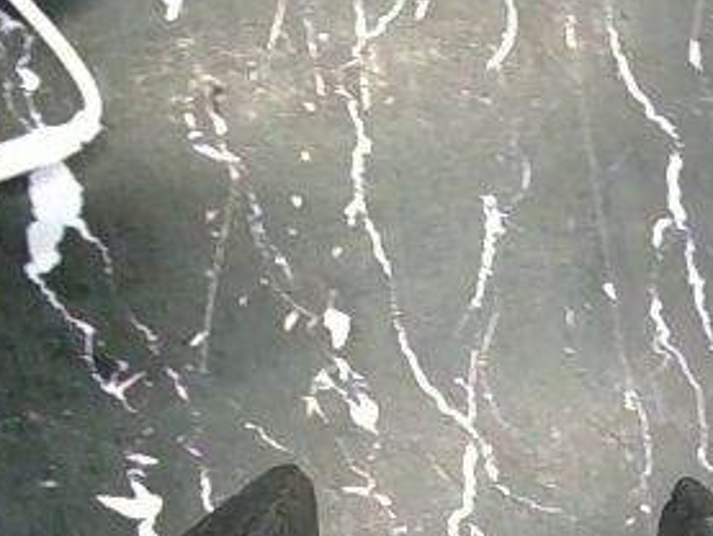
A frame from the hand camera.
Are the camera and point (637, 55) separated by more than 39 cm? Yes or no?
No.
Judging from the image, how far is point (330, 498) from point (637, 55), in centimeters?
Around 13.3 cm.
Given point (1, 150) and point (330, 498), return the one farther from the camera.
Point (330, 498) sits farther back.
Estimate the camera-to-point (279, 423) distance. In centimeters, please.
About 26.7 cm.
